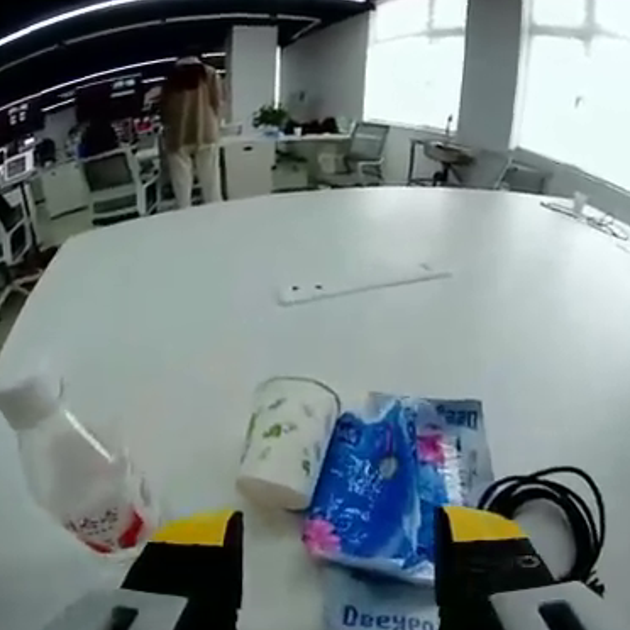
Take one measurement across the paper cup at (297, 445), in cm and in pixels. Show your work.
Real size ≈ 5.4 cm
Edges: (246, 433), (325, 453)
Apparent size = sqrt((325 - 246)^2 + (453 - 433)^2) = 81 px
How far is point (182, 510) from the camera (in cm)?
23.0
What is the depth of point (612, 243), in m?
0.927
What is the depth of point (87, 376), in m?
0.331
